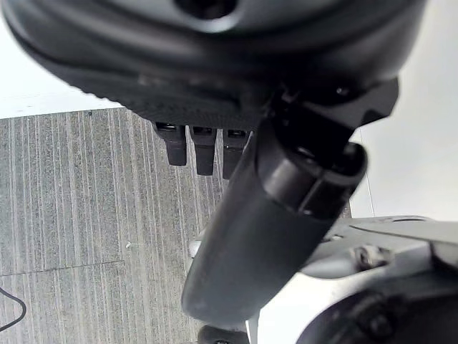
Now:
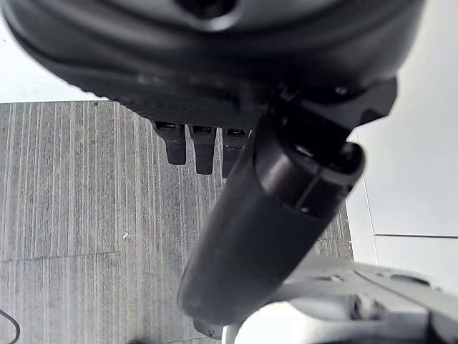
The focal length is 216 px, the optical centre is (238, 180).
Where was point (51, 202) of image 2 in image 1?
[55, 215]
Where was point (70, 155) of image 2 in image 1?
[69, 168]
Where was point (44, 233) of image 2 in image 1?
[52, 246]
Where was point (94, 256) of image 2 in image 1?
[101, 265]
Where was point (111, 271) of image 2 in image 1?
[118, 279]
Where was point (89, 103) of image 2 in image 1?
[83, 113]
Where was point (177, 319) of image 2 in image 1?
[183, 322]
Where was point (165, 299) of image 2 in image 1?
[170, 304]
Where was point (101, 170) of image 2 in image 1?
[101, 181]
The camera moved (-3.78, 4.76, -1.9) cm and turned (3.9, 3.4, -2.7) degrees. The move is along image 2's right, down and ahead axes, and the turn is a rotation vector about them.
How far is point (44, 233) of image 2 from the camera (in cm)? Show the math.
In image 1: (52, 246)
Lens distortion: small
With the camera's turn undone = (52, 246) rotated by (-3.9, -3.4, 2.7) degrees = (20, 257)
Parallax in x = 20 - 44 = -24 px
Pixels from centre = 20 - 238 = -218 px
Depth = (focal length · move right - pixels from centre · move ahead) / parallax = (216 · (-3.78) - (-218) · (-1.9)) / (-24) = (-816.48 - 414.2) / (-24) = -1230.68 / (-24) = 51.3 cm
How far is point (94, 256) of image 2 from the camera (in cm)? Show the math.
In image 1: (101, 265)
Lens distortion: small
With the camera's turn undone = (101, 265) rotated by (-3.9, -3.4, 2.7) degrees = (73, 279)
Parallax in y = 279 - 256 = 23 px
Pixels from centre = 279 - 180 = 99 px
Depth = (focal length · move down - pixels from centre · move ahead) / parallax = (216 · 4.76 - 99 · (-1.9)) / 23 = (1028.16 - (-188.1)) / 23 = 1216.26 / 23 = 52.9 cm
